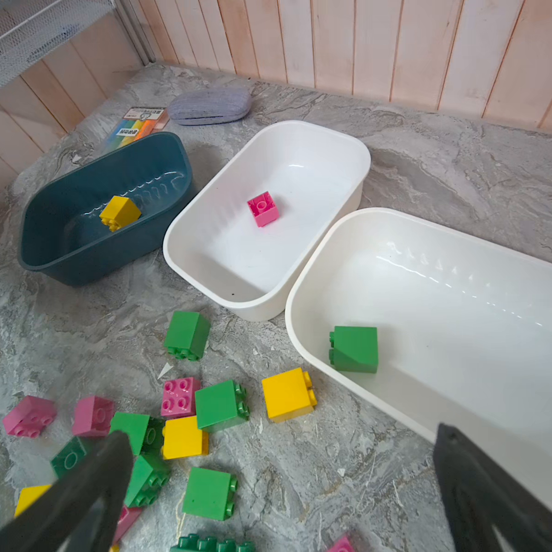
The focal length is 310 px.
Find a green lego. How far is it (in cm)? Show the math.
Position in the image: (221, 409)
Edges: (196, 413), (243, 399)
Span in the image = √((243 − 196)² + (413 − 399)²) = 49 px
Real span ≈ 4.4 cm
Depth = focal length × real span / span in the image = 310 × 4.4 / 49 = 27.8 cm
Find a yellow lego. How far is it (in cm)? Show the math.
Position in the image: (288, 393)
Edges: (265, 402), (310, 388)
Span in the image = √((310 − 265)² + (402 − 388)²) = 47 px
Real span ≈ 4.2 cm
Depth = focal length × real span / span in the image = 310 × 4.2 / 47 = 27.7 cm
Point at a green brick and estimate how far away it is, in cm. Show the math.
Position in the image: (190, 326)
Edges: (167, 330), (206, 340)
Span in the image = √((206 − 167)² + (340 − 330)²) = 40 px
Real span ≈ 4.1 cm
Depth = focal length × real span / span in the image = 310 × 4.1 / 40 = 31.8 cm
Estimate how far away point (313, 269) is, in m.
0.296
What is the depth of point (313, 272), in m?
0.298
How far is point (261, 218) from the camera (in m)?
0.395
